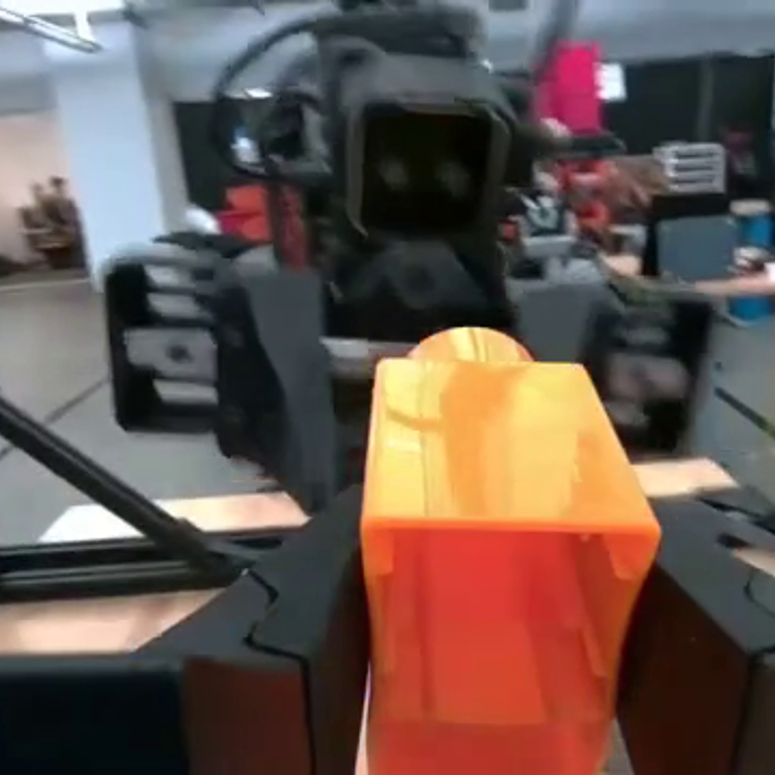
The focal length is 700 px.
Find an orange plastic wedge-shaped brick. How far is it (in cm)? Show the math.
Location: (511, 530)
Edge pixels: (362, 552), (653, 552)
Apparent size = 653 - 362 = 291 px
Real size ≈ 3.2 cm
Distance from the camera = focal length * real size / apparent size = 700 * 3.2 / 291 = 7.7 cm
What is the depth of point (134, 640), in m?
0.567
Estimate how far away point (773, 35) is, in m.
4.218
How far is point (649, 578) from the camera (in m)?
0.077
